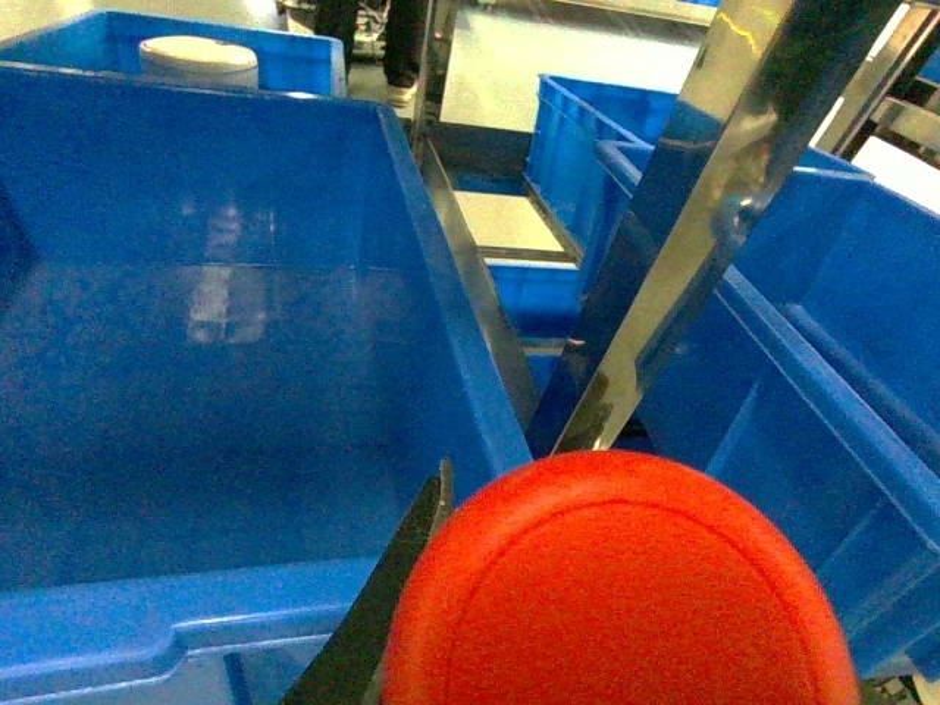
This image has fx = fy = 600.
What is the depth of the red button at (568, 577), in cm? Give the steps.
Physical size: about 4.6 cm
Edge pixels: (410, 577), (814, 577)
Size in the image = 814 - 410 = 404 px
Depth = focal length * physical size / size in the image = 600 * 4.6 / 404 = 6.8 cm
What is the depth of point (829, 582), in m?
0.307
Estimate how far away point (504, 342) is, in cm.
48.0
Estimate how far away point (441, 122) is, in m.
0.956
